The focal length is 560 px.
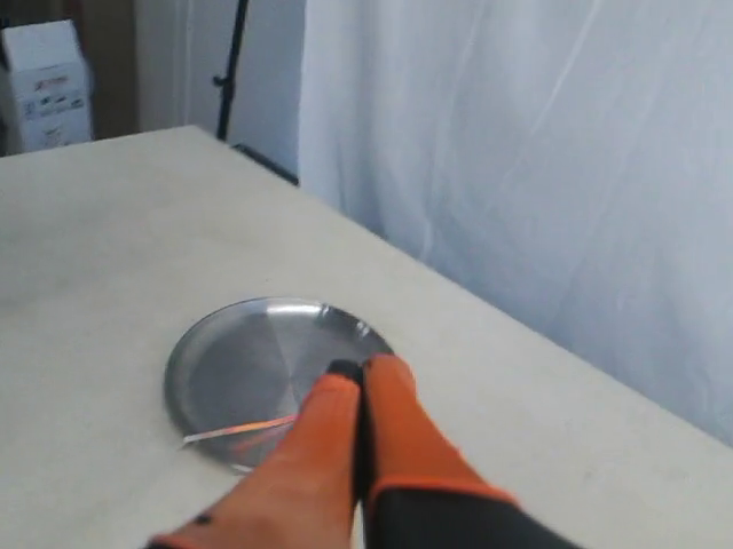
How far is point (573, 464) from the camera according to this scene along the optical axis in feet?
2.035

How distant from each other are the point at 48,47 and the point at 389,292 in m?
1.457

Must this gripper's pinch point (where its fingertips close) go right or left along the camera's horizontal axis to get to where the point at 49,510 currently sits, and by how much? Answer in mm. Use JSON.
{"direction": "left", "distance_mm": 260}

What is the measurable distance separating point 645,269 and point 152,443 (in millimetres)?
674

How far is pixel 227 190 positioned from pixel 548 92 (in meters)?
0.561

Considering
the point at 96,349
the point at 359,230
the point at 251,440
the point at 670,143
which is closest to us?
the point at 251,440

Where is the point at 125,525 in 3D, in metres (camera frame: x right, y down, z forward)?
(-0.198, 0.228, 0.473)

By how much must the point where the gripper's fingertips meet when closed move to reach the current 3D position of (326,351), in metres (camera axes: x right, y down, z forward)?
(-0.046, 0.093, 0.577)

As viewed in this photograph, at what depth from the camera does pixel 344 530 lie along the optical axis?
6.2 cm

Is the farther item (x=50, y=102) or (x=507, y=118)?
(x=50, y=102)

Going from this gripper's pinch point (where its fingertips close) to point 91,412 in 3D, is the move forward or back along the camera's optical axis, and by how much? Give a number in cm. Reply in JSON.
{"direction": "forward", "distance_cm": 44.1}

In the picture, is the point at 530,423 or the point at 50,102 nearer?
the point at 530,423

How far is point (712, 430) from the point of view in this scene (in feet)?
2.639

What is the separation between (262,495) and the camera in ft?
0.224

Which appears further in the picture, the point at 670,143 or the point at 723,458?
the point at 670,143

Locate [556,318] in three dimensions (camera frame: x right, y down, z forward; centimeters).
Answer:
(31.4, 11.1, 92.7)

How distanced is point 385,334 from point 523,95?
0.421 m

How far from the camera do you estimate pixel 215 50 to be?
185.7cm

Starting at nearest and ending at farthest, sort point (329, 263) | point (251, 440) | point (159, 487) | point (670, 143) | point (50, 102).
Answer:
point (159, 487) → point (251, 440) → point (670, 143) → point (329, 263) → point (50, 102)

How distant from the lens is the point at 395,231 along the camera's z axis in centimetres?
113.1

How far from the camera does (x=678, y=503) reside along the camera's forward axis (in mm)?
601

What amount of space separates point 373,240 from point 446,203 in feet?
0.540

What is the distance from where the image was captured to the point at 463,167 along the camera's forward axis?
0.977 metres

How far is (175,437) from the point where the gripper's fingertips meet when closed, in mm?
495

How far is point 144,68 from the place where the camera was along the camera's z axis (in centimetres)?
212.8

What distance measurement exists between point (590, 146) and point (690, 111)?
0.134 metres

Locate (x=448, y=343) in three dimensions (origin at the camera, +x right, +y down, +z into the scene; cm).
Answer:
(11.3, 12.5, 75.8)
